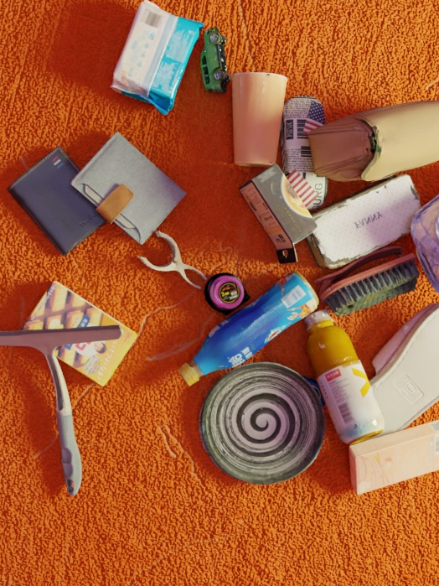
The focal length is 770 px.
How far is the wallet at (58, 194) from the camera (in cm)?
106.8
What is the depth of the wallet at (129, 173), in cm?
106.4
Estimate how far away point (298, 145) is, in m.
1.074
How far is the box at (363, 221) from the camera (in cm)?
110.6
